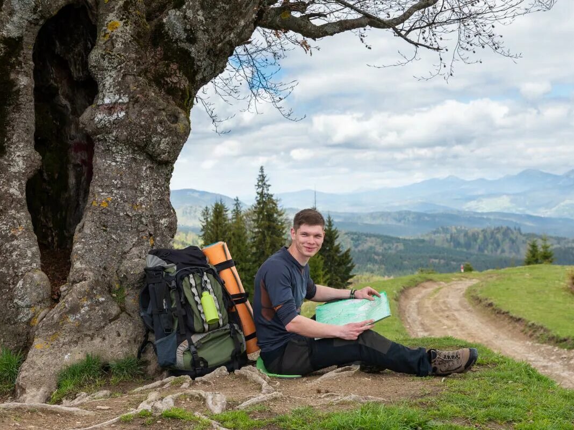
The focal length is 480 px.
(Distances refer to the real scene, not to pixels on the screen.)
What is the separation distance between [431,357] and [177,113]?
225 inches

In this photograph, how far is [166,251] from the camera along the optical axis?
7426 millimetres

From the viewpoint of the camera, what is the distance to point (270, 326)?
6995mm

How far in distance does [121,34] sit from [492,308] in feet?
75.2

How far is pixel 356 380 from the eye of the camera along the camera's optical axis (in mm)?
6829

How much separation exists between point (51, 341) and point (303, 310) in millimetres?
21574

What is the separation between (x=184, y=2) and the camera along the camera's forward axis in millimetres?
8523

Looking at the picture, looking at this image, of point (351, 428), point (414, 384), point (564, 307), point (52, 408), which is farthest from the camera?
point (564, 307)

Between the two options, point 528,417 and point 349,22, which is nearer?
point 528,417

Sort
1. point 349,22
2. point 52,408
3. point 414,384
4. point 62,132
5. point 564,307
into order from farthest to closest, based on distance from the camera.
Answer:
point 564,307 → point 349,22 → point 62,132 → point 414,384 → point 52,408

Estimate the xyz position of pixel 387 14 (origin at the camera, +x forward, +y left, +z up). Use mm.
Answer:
(11695, -2446, 4902)

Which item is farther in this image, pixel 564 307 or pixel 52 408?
pixel 564 307

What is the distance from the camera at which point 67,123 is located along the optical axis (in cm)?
949

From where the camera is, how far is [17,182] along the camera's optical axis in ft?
25.6

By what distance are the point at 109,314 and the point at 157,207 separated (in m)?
1.96

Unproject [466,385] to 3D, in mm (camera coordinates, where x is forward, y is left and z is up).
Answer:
(6634, -2497, -2366)

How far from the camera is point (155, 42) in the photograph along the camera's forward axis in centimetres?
851

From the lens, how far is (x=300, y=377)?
7.11 meters

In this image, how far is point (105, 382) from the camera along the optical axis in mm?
7063

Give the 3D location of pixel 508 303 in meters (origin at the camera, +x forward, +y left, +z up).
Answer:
(24.46, -11.37, -4.55)

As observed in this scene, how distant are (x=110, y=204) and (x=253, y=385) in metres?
3.78

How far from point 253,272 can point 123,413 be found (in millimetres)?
46229

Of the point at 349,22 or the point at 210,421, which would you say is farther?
the point at 349,22
